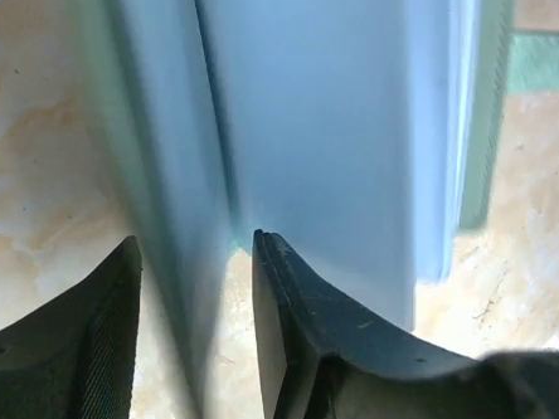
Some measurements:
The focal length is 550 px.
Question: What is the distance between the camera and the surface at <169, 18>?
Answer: Somewhere near 12.0 centimetres.

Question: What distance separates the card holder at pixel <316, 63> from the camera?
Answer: It's 12.8 centimetres away.

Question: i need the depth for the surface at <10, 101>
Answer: Around 12.5 centimetres.

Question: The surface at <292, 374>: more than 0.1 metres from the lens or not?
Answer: no

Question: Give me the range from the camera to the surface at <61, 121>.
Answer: 13.5 centimetres from the camera.

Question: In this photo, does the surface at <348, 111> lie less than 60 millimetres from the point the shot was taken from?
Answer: no

